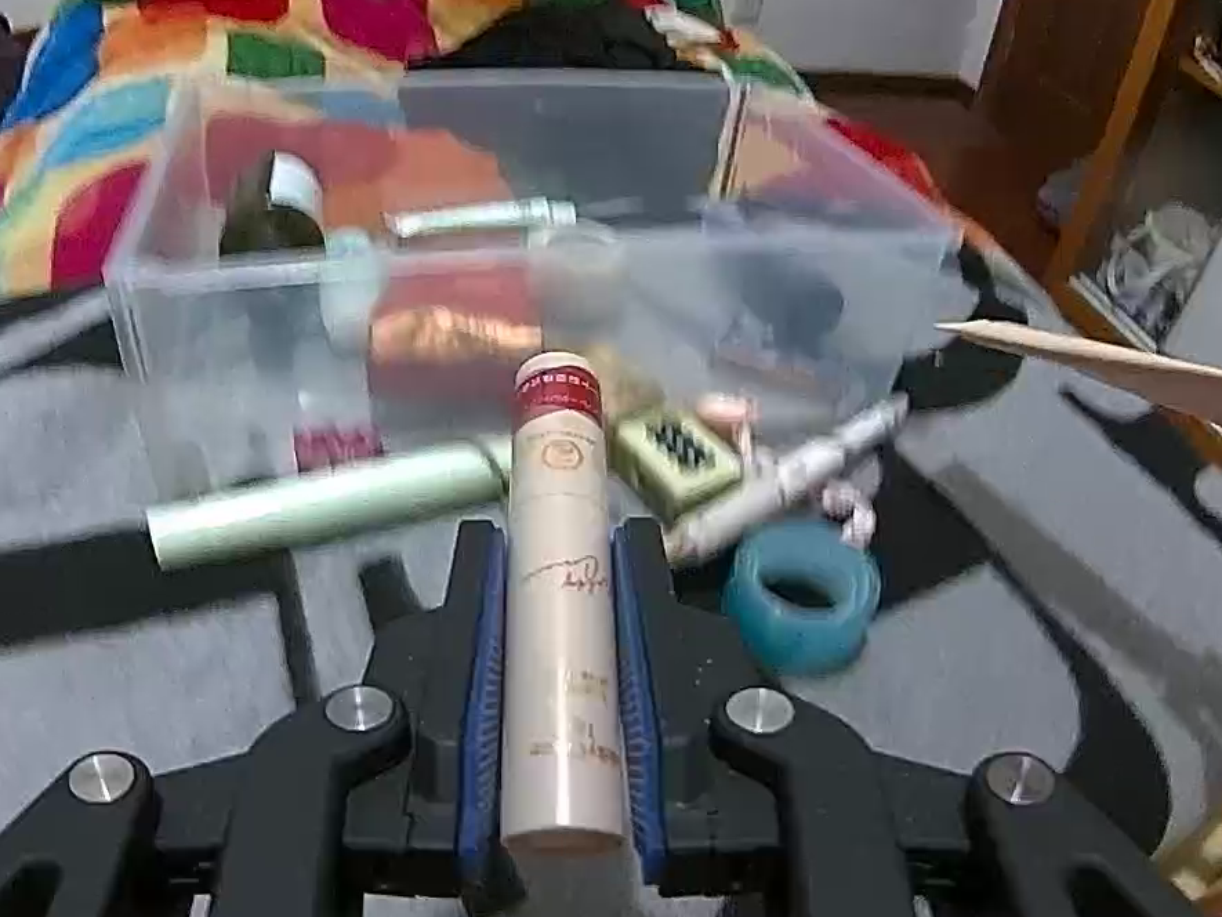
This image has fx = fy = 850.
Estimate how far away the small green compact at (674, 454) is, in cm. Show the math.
Real size ≈ 2.9 cm
Endpoints: (638, 492), (705, 424)
Size in pixels = √((705 - 638)² + (492 - 424)²) = 95 px
Depth = focal length · real size / size in pixels = 850 · 2.9 / 95 = 25.9 cm
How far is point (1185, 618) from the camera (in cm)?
21.2
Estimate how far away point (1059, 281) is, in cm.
146.7
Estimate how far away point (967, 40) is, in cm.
235.0
